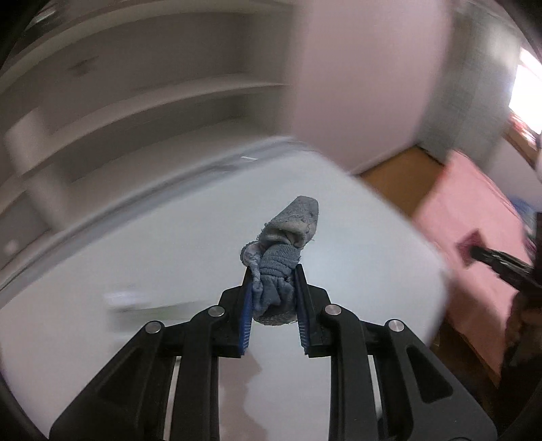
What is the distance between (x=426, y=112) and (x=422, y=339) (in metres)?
2.718

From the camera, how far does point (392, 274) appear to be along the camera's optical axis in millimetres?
245

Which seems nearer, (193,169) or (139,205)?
(139,205)

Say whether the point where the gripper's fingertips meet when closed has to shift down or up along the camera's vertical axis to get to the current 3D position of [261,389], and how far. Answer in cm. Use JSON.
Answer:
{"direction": "down", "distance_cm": 12.3}

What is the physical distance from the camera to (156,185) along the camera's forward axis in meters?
0.298

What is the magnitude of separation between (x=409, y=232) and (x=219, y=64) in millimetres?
503

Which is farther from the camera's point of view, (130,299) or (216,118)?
(216,118)

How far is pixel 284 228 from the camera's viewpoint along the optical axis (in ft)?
0.366

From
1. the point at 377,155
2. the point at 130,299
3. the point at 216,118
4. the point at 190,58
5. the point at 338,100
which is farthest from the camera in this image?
the point at 377,155

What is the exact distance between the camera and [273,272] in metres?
0.107

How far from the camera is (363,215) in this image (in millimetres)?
310

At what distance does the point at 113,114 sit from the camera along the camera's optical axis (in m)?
0.216

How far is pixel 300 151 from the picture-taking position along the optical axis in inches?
16.15

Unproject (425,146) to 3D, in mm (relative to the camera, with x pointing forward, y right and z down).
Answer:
(2169, 2125, -1021)

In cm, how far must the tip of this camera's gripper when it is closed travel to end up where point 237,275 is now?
10.5

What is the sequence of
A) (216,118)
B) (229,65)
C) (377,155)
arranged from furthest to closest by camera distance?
1. (377,155)
2. (216,118)
3. (229,65)

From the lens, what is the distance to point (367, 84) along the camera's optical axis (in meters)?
0.797

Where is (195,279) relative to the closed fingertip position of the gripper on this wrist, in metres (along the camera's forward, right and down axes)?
(0.084, -0.085, 0.031)

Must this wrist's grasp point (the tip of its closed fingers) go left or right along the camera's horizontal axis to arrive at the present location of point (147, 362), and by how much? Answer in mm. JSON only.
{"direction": "left", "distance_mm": 40}

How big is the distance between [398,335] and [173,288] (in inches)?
8.46

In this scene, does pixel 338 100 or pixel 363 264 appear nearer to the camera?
pixel 363 264

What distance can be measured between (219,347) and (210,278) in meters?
0.165

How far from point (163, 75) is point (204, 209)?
29.3 centimetres

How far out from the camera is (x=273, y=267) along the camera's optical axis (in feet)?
0.352

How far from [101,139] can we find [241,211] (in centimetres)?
33.0

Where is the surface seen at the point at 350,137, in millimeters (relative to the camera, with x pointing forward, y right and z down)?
(1029, 433, -454)

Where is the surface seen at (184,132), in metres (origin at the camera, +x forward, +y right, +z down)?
(0.417, -0.201, -0.202)
